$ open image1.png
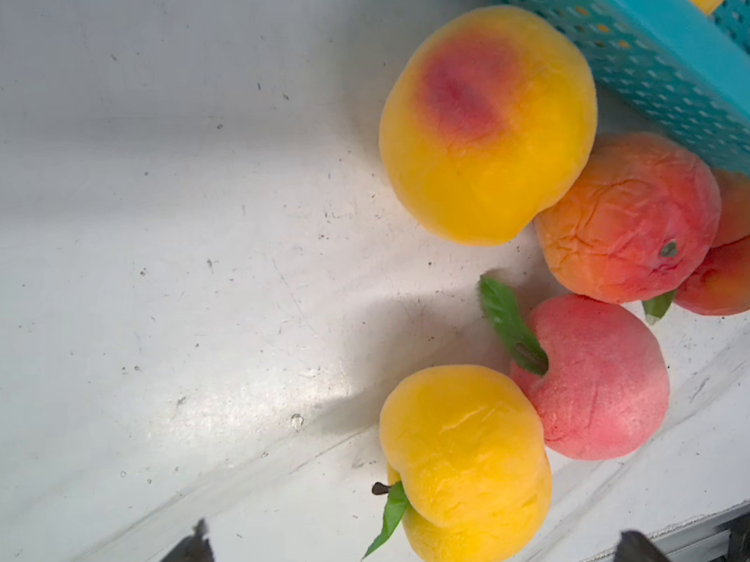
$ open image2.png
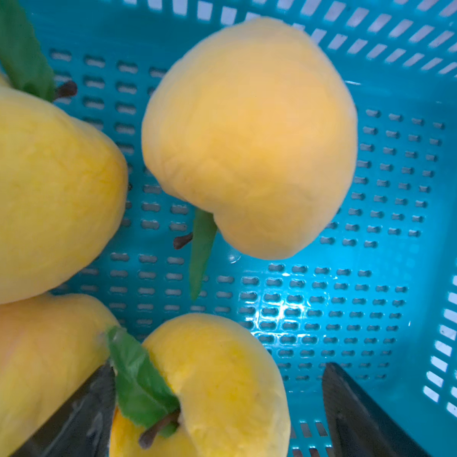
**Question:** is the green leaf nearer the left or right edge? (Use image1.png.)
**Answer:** Right.

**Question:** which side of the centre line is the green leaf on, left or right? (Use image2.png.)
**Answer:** Left.

